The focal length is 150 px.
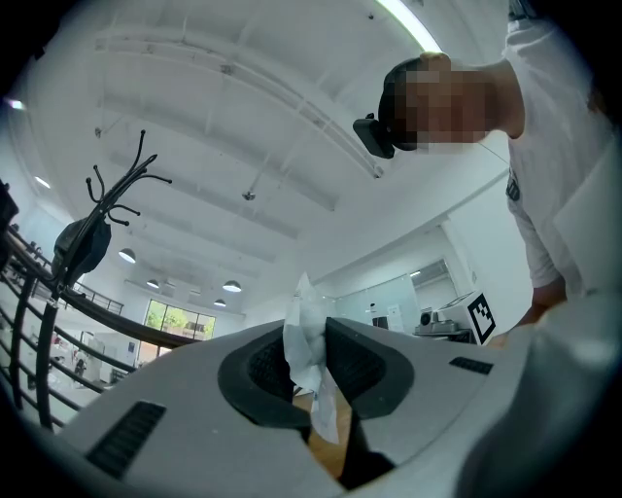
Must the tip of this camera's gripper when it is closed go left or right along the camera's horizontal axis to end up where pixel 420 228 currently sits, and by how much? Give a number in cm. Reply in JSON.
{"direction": "right", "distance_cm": 165.8}

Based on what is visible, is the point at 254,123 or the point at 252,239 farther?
the point at 252,239

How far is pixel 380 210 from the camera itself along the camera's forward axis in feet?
8.59

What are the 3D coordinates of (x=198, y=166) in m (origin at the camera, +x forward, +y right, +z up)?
(2.722, -2.667, 1.962)

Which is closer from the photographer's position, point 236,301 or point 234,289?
point 234,289

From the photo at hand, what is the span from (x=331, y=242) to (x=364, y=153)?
2.05m

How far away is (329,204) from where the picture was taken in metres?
3.77

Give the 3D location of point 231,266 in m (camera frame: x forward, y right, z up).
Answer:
(5.889, -3.424, -0.727)

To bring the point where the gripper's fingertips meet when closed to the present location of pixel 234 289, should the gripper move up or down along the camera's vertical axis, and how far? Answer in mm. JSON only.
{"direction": "down", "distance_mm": 1265}

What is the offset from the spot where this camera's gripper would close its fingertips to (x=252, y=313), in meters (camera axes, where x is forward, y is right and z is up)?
(6.372, -2.842, -3.057)

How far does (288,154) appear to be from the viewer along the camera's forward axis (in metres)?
2.77

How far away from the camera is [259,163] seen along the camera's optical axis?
279.2 centimetres

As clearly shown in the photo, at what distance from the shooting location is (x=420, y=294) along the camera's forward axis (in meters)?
4.15

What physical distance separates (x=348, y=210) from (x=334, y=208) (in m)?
0.53

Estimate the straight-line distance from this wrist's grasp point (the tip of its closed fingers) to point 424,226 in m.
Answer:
2.50

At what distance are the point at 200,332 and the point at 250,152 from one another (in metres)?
8.03

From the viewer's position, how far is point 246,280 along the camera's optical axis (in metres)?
6.56

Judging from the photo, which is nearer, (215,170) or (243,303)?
(215,170)

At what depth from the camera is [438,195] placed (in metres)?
1.75

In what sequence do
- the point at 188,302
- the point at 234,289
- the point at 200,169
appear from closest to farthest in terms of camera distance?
the point at 200,169 < the point at 234,289 < the point at 188,302

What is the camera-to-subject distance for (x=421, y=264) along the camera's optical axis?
12.527 feet

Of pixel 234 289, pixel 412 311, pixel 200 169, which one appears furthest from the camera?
pixel 234 289

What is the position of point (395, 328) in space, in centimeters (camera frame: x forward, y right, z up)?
(371.3, 249.1, -234.9)

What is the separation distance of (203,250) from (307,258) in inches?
168.23

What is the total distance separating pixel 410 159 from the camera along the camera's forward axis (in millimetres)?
2384

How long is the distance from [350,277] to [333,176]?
3.67 meters

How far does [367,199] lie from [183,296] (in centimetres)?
877.1
